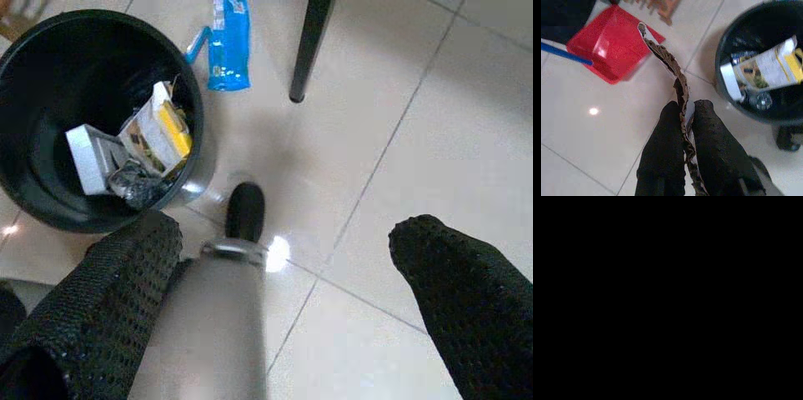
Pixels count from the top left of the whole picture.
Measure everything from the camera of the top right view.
Give me the direct distance from the surface at (629, 178) to the surface at (614, 116). I need it in centimeters. Digits only.

24.4

Give me the direct distance from the surface at (736, 80) to the surface at (633, 131). I need it in centimeters. Digits only.

40.0

Give me the direct distance from the surface at (559, 149) to the surface at (651, 10). I need it in centimeters. Digits only.

65.3

Along the viewing direction, how far away is the surface at (559, 149) (centimeters)? Digits only.

66.7

The surface at (651, 10): less than 100 cm from camera? (yes/no)

Yes

Please report the distance between the lens and the surface at (633, 131). I need it in centimeters. Digits only.

62.2

